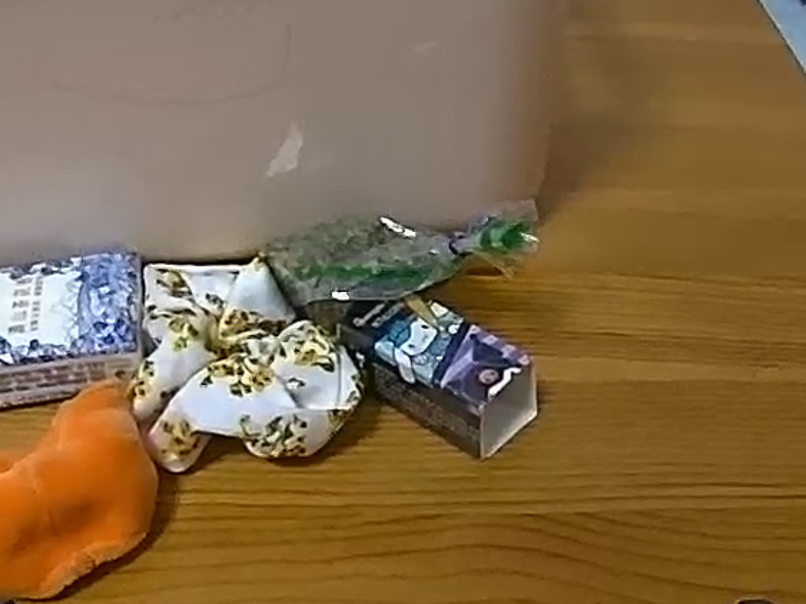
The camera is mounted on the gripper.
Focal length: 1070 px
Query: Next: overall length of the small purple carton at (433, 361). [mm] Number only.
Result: 56
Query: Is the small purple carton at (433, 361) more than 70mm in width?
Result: no
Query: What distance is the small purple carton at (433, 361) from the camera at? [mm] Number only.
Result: 280
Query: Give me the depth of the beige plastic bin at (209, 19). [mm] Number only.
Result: 274
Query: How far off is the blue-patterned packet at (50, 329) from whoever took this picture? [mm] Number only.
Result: 293
